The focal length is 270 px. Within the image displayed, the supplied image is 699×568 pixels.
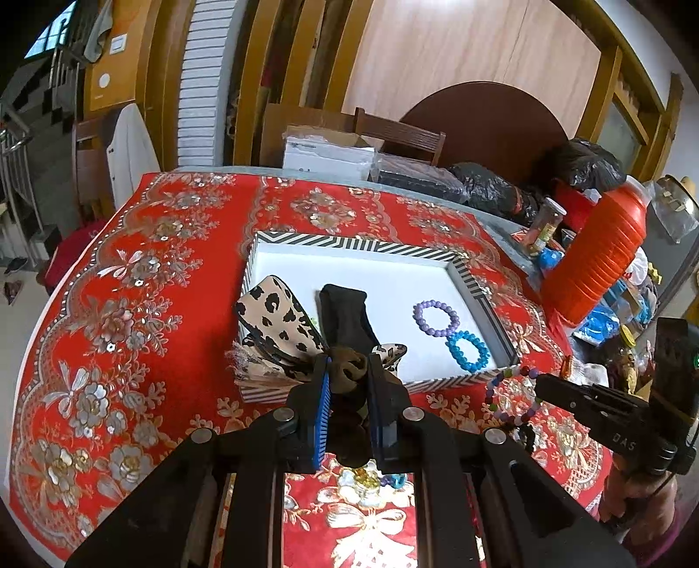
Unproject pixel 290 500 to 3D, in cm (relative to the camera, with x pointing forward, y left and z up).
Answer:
(16.9, 4.9, -16.9)

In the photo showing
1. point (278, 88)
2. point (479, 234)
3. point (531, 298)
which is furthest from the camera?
point (278, 88)

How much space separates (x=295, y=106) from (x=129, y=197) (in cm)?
74.0

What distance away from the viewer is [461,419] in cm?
25.9

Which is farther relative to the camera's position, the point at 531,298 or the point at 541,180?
the point at 541,180

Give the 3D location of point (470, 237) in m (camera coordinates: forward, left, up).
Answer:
(0.603, -0.295, 0.139)

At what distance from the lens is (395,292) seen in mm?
379

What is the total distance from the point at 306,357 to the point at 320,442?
59 mm

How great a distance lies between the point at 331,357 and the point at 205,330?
0.21m

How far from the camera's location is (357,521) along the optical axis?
0.545ft

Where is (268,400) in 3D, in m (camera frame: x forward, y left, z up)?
(0.221, 0.074, -0.095)

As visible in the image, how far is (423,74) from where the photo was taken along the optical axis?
870 mm

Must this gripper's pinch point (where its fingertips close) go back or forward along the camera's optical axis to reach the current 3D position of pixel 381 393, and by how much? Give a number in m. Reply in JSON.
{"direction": "back", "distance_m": 0.039}

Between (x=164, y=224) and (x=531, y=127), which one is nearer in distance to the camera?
(x=164, y=224)

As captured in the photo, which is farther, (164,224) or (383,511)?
(164,224)

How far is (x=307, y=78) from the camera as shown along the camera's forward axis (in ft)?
2.85

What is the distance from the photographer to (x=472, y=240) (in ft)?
1.93

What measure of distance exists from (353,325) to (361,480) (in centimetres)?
15.4

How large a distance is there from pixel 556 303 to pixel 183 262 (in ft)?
2.12

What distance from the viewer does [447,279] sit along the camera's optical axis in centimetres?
43.7

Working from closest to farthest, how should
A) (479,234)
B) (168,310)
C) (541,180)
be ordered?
(168,310)
(479,234)
(541,180)

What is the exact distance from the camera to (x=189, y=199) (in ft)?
1.44

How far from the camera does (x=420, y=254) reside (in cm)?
42.5

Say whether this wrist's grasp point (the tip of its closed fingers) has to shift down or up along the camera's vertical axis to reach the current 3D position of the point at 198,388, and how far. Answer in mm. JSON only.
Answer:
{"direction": "down", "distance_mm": 56}

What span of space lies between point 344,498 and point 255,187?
0.56m

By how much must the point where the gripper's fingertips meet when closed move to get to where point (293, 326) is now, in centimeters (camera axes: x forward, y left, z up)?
(0.4, 2.8, 1.8)

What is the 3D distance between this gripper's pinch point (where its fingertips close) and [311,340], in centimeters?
2.2
